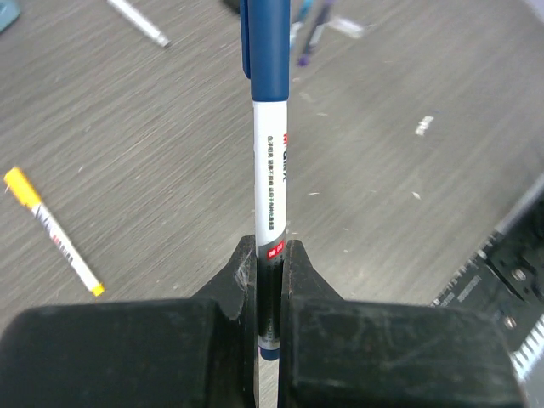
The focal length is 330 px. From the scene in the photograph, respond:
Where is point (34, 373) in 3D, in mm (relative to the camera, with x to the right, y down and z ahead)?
(-25, 18, 35)

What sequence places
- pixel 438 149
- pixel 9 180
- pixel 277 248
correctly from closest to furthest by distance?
1. pixel 277 248
2. pixel 9 180
3. pixel 438 149

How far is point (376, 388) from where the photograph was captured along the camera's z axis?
0.114ft

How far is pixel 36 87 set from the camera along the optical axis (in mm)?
330

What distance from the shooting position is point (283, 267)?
0.359 ft

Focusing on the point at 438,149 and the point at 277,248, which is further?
the point at 438,149

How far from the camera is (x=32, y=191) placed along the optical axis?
0.30m

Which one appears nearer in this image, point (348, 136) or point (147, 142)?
point (147, 142)

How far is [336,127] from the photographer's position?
383mm

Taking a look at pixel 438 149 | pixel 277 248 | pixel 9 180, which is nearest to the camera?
pixel 277 248

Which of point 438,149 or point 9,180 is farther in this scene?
point 438,149

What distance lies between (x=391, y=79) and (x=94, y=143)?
34.7 cm

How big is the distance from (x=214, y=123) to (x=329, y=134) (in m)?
0.13

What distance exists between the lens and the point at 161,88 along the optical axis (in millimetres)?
354

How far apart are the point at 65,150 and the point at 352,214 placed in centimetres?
30.1

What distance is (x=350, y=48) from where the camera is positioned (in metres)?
0.41

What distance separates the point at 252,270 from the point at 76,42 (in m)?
0.37

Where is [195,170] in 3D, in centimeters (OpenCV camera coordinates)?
(-7.9, -3.6, 34.3)

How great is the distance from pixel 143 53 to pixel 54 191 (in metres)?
0.17

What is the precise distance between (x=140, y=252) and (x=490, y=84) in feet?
1.57

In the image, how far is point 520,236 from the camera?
1.286 ft

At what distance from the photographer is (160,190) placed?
1.091ft

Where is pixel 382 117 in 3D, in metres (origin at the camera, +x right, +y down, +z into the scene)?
(0.131, -0.105, 0.397)
